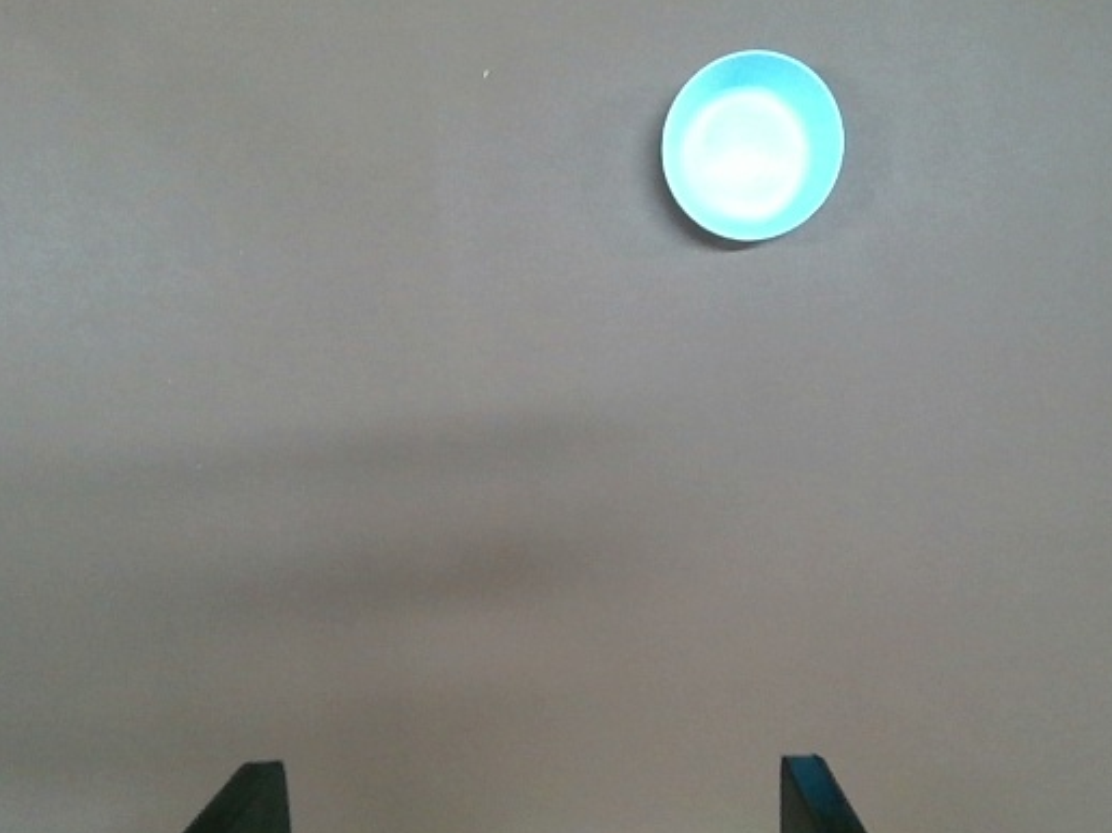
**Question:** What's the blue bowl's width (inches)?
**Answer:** 4.8 inches

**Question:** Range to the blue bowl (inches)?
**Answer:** 23.0 inches

